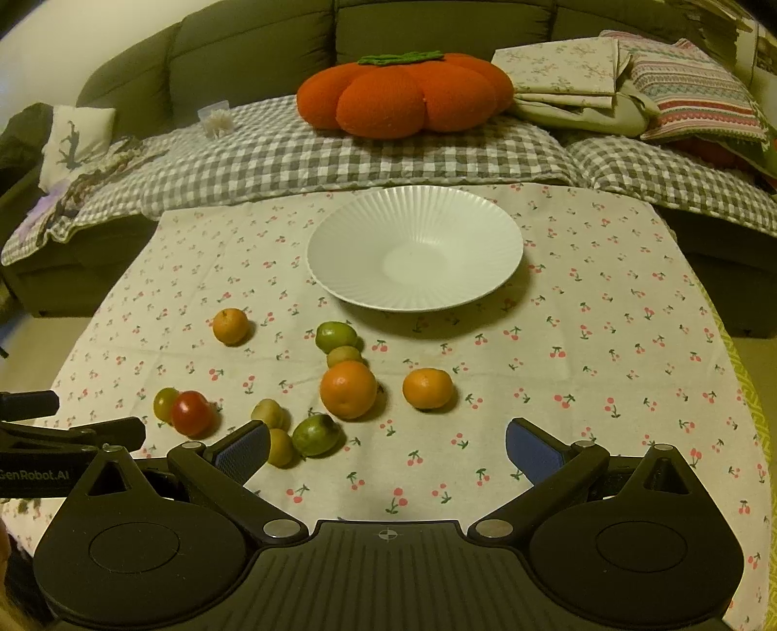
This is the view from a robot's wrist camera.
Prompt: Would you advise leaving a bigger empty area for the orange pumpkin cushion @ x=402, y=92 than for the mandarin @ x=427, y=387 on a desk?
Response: yes

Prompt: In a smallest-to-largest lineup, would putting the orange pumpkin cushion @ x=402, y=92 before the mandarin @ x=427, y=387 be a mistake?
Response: yes

